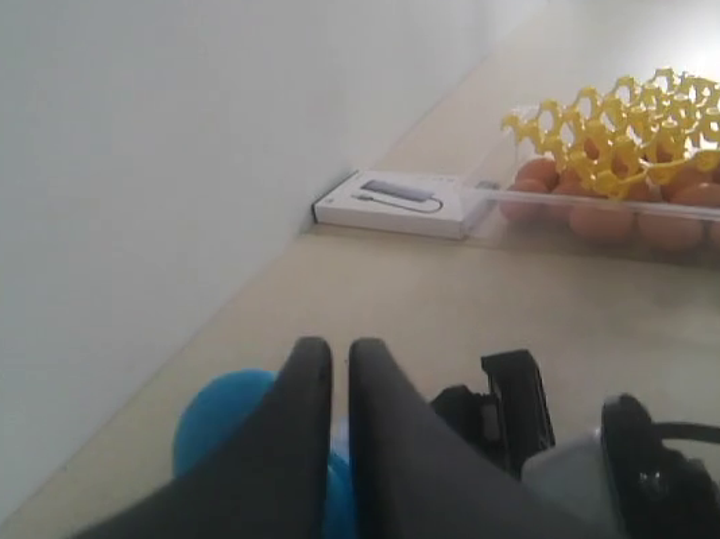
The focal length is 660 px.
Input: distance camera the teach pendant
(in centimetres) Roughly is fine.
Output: I can't tell, because I don't see any teach pendant.
